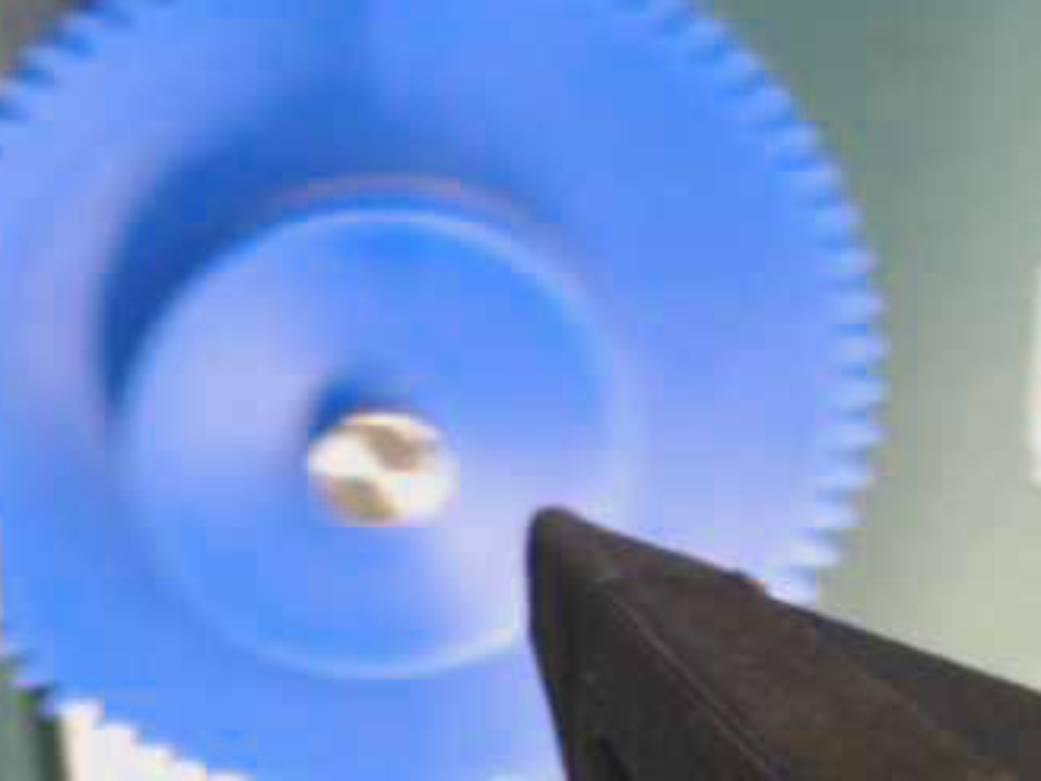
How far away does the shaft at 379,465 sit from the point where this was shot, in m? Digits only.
0.201

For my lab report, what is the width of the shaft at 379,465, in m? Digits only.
0.014

